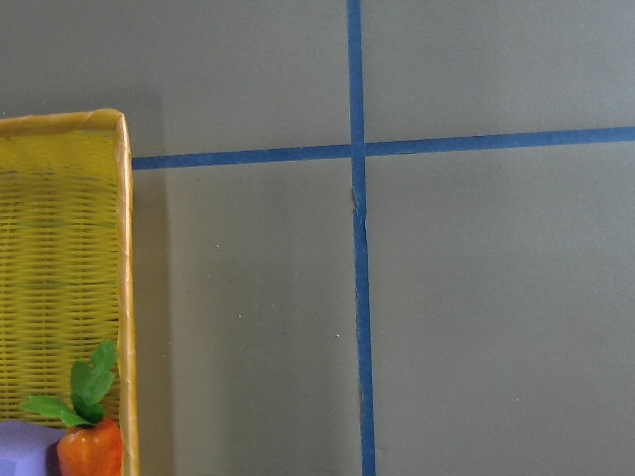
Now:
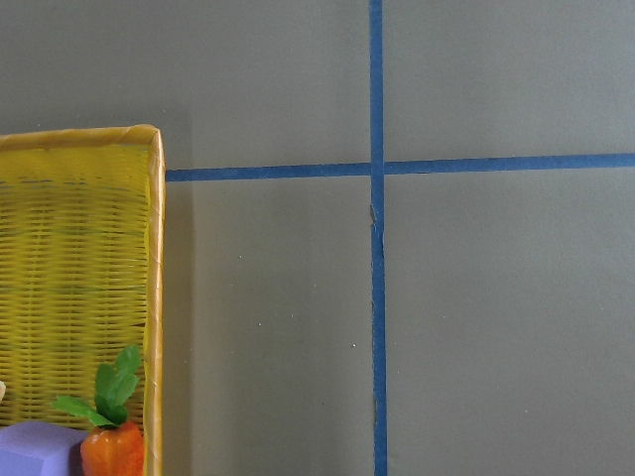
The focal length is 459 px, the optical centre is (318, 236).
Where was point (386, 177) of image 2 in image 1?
[367, 158]
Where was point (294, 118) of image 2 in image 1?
[269, 99]
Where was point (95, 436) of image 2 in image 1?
[72, 436]
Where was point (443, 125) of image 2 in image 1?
[426, 102]
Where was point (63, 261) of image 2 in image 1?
[33, 255]
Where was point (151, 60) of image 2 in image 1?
[118, 42]
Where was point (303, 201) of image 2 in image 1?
[281, 187]
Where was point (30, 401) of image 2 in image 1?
[6, 400]
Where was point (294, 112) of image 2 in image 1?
[269, 92]
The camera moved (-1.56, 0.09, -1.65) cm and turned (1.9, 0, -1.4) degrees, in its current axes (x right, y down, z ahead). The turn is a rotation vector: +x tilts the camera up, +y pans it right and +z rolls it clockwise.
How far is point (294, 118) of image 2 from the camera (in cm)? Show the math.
Same point in image 1: (269, 99)
Lens distortion: small
Without the rotation = (269, 99) rotated by (-1.9, 0, 1.4) degrees = (273, 114)
Shift in x = 273 - 294 = -21 px
Pixels from centre = 273 - 318 = -45 px
Depth = (focal length * move right - pixels from centre * move ahead) / shift = (459 * (-1.56) - (-45) * (-1.65)) / (-21) = (-716.04 - 74.25) / (-21) = -790.29 / (-21) = 37.6 cm
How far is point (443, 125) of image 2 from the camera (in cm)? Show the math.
Same point in image 1: (426, 102)
Lens distortion: small
Without the rotation = (426, 102) rotated by (-1.9, 0, 1.4) degrees = (428, 121)
Shift in x = 428 - 443 = -15 px
Pixels from centre = 428 - 318 = 110 px
Depth = (focal length * move right - pixels from centre * move ahead) / shift = (459 * (-1.56) - 110 * (-1.65)) / (-15) = (-716.04 - (-181.5)) / (-15) = -534.54 / (-15) = 35.6 cm
